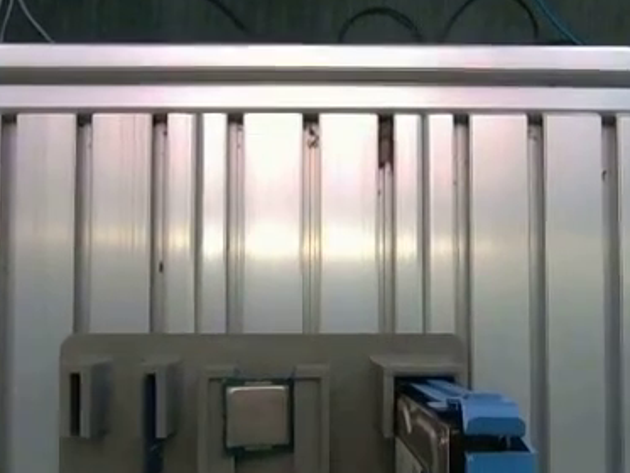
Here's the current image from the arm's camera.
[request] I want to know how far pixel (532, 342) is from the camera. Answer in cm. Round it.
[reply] 35 cm
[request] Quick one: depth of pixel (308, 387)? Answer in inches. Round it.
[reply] 13 in
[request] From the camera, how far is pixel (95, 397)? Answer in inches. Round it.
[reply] 13 in
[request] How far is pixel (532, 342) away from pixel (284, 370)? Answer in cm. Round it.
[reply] 13 cm
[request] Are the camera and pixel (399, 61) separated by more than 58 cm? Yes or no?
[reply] no
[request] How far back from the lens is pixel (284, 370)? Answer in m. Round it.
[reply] 0.33 m
